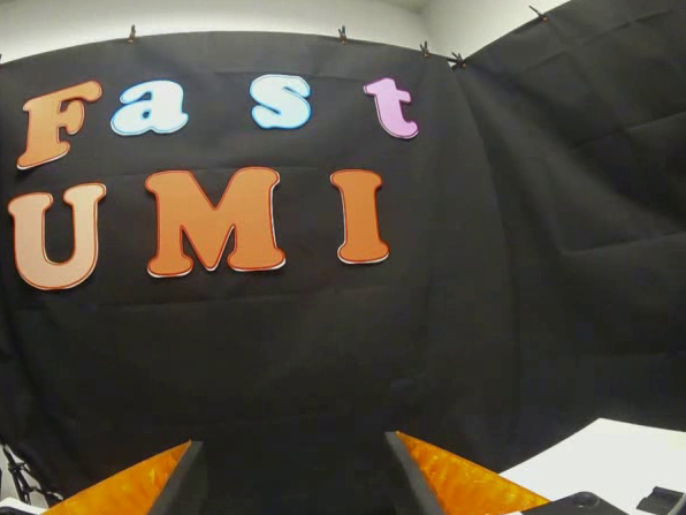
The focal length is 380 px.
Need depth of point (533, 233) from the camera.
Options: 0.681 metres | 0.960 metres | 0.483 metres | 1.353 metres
1.353 metres
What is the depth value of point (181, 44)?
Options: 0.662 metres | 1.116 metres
1.116 metres
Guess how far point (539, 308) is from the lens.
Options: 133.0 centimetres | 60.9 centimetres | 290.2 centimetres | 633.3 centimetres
133.0 centimetres
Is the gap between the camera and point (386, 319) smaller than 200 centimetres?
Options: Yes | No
Yes
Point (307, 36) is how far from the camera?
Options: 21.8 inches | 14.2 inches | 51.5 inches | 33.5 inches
51.5 inches
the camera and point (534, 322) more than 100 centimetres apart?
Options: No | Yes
Yes
